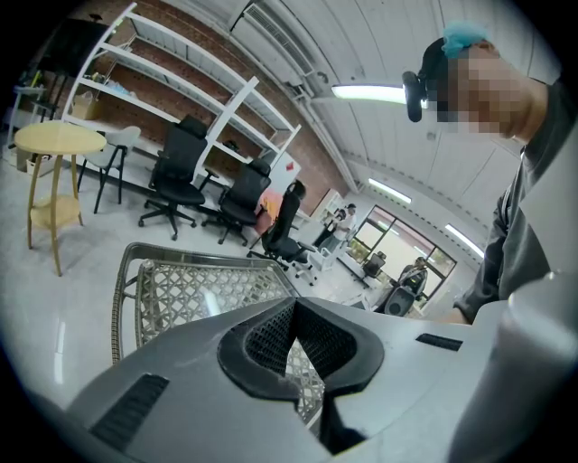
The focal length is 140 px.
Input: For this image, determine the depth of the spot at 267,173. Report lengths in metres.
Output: About 1.948 metres from the camera.
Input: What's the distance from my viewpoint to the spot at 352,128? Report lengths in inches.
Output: Approximately 93.4 inches.
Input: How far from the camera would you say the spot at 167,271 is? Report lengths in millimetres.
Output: About 293 millimetres.
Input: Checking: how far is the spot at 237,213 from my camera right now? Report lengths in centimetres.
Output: Approximately 159.0 centimetres.
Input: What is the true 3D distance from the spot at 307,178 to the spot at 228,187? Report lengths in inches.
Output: Just about 94.9 inches.
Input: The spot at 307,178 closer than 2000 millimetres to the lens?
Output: No.
